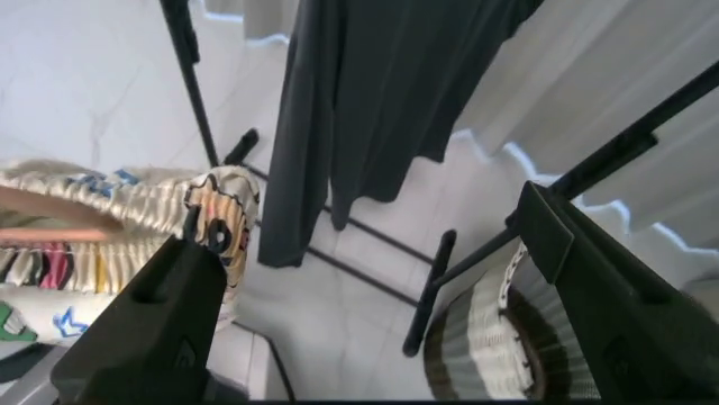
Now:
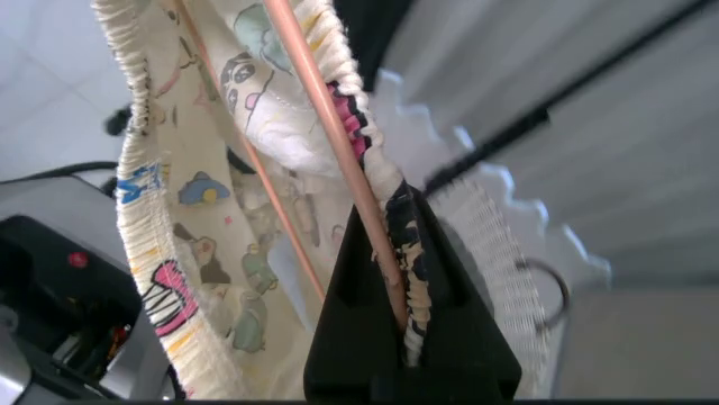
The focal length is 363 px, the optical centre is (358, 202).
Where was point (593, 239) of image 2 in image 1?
[692, 227]
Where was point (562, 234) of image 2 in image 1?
[652, 228]
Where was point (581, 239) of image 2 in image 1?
[677, 229]
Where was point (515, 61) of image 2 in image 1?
[559, 65]
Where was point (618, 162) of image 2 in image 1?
[707, 141]
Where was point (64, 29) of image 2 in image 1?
[120, 145]
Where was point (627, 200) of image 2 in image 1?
out of view
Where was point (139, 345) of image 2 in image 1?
out of view
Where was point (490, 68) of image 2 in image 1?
[533, 77]
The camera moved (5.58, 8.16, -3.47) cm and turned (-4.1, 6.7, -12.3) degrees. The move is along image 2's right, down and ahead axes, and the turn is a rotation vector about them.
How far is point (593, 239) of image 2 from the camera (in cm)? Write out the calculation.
Match in image 1: (692, 227)
Lens distortion: too large to triangulate
Depth by eye ≈ 147.1 cm
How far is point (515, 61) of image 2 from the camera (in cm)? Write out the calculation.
Match in image 1: (559, 65)
Lens distortion: small
Corrected for the turn = (559, 65) rotated by (4.1, -6.7, 12.3) degrees = (537, 84)
Parallax in y = 84 − 61 = 23 px
Pixels from centre = 84 − 202 = -118 px
Depth = (focal length × move down − pixels from centre × move ahead) ÷ parallax = (363 × 8.16 − (-118) × (-3.47)) ÷ 23 = (2962.08 − 409.46) ÷ 23 = 2552.62 ÷ 23 = 111.0 cm
